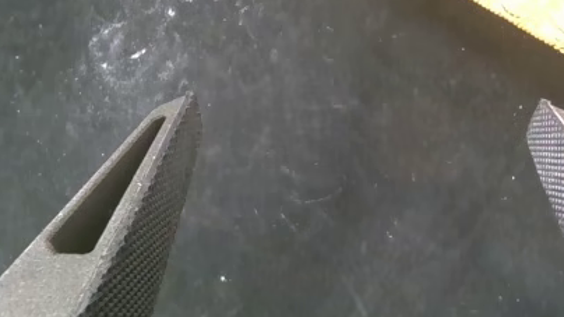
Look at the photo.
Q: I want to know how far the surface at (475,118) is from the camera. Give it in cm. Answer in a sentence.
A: The surface at (475,118) appears at a camera distance of 25cm.
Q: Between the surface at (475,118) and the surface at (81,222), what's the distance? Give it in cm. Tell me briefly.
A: Straight-line distance, the surface at (475,118) to the surface at (81,222): 22cm.
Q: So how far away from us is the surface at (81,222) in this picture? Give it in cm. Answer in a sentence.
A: Seen from the camera, the surface at (81,222) lies at a depth of 10cm.
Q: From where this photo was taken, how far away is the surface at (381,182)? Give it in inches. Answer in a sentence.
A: The z-distance from the camera to the surface at (381,182) is 10in.
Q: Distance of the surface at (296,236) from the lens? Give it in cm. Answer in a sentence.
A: The distance between the lens and the surface at (296,236) is 28cm.
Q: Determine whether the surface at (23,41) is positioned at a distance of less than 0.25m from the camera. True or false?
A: False
